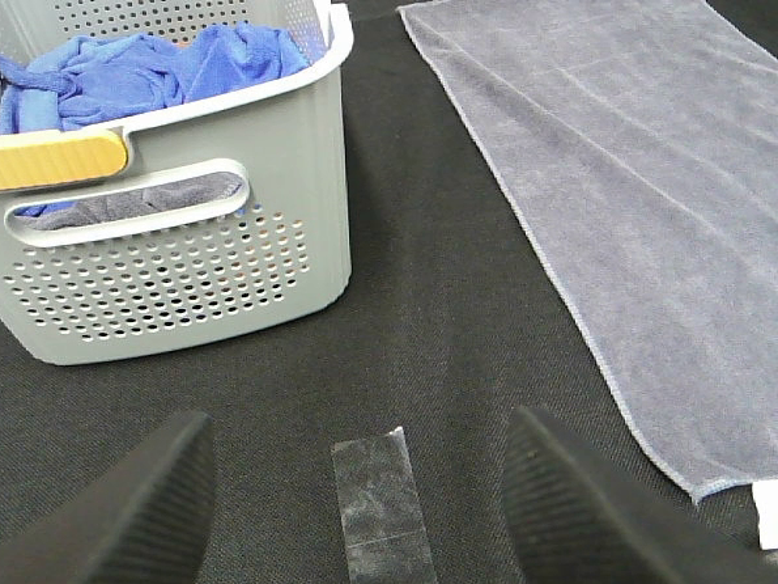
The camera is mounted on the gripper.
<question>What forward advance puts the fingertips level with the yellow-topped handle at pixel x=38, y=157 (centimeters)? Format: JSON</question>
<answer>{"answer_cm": 19.9}</answer>
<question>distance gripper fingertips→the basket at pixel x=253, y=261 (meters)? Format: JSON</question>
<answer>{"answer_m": 0.288}</answer>
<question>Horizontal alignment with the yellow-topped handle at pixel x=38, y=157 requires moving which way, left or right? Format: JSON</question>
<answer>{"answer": "left"}</answer>
